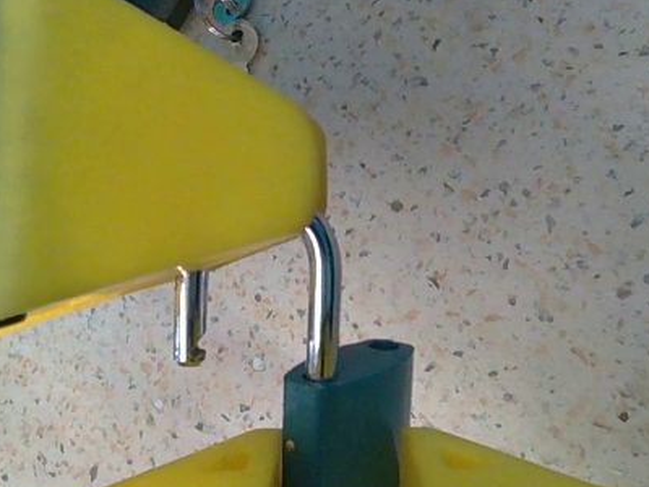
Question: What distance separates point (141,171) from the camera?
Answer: I'd estimate 6.4 cm.

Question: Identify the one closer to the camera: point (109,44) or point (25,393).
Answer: Point (109,44).

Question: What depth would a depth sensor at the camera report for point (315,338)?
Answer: Roughly 8.5 cm from the viewpoint.

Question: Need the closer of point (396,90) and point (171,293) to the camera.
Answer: That's point (396,90).

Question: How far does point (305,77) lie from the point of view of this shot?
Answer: Around 20.3 cm.

